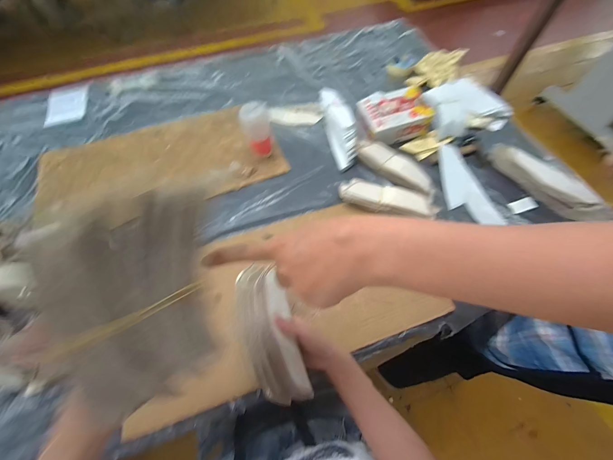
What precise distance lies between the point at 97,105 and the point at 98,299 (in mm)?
834

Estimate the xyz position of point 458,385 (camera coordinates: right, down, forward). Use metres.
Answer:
(0.598, 0.613, 1.030)

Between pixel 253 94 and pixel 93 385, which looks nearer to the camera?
pixel 93 385

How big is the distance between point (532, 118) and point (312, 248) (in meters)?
2.51

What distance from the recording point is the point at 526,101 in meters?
1.97

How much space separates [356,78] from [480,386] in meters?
1.21

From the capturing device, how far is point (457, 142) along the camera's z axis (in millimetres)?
659

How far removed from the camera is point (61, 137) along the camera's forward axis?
694 millimetres

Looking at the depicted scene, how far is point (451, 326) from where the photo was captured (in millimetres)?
479

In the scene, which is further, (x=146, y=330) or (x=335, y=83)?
(x=335, y=83)

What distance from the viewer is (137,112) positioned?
748mm

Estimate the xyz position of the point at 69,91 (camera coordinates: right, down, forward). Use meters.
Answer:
(-0.702, -0.410, 0.778)

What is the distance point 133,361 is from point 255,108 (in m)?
0.51

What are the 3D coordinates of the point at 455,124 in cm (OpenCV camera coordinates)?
(36.8, -26.1, 64.7)

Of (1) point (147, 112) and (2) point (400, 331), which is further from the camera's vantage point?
(1) point (147, 112)

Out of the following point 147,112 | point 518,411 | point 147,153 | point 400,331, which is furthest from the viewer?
point 518,411

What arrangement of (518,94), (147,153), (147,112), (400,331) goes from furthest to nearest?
1. (518,94)
2. (147,112)
3. (147,153)
4. (400,331)

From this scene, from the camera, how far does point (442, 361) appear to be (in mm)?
933

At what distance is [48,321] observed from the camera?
17.2 cm

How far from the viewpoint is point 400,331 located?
458 mm

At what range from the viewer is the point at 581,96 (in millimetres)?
1618

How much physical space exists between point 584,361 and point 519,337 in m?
0.09

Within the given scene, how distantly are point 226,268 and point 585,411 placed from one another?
1.38m
